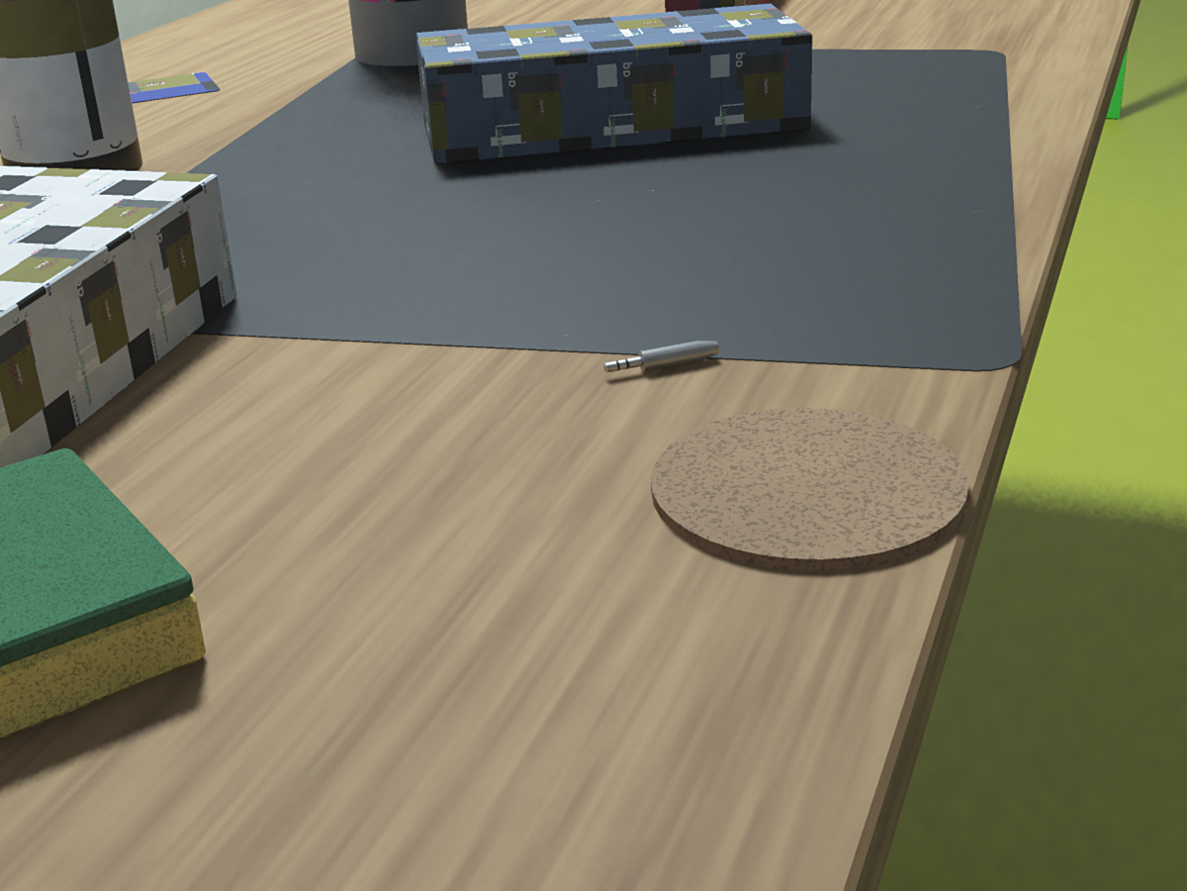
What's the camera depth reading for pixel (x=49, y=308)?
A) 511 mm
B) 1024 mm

A)

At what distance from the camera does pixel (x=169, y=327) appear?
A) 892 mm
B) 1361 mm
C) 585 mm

C)

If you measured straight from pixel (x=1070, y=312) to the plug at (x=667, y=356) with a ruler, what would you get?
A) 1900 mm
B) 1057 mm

A)

